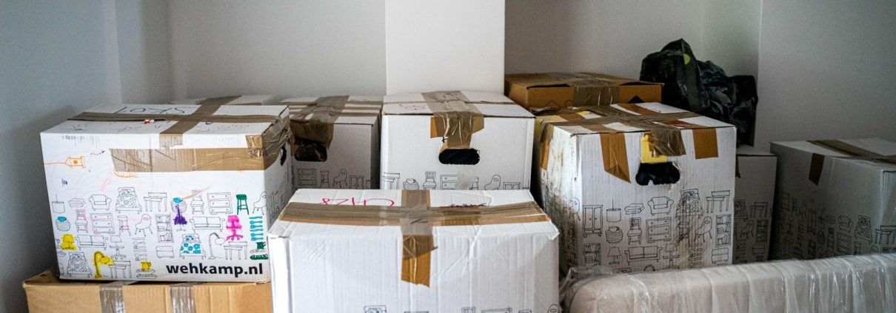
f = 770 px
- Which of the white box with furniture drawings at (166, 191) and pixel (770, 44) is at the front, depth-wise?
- Closer: the white box with furniture drawings at (166, 191)
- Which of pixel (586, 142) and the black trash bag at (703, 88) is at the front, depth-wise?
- Closer: pixel (586, 142)
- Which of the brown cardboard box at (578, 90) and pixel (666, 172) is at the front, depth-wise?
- Closer: pixel (666, 172)
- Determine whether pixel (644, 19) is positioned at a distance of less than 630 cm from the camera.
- yes
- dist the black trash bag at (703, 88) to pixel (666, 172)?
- 64.0 cm
